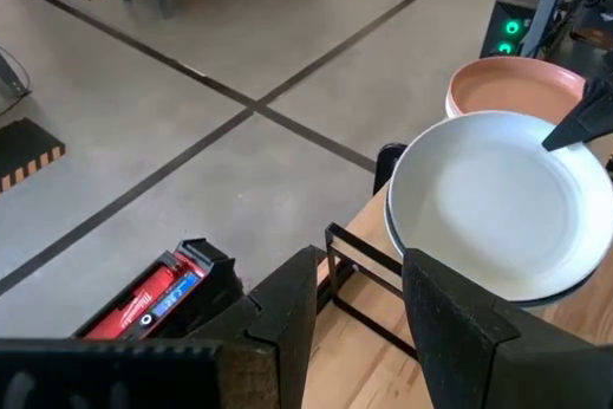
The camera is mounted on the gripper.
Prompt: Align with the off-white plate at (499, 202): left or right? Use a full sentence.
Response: To line up with the off-white plate, the gripper must shift right.

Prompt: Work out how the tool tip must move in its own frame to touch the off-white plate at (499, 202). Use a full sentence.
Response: Go 16.0 centimetres to the right, 7.9 centimetres down and 26.5 centimetres forward.

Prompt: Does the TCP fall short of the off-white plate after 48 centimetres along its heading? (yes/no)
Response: no

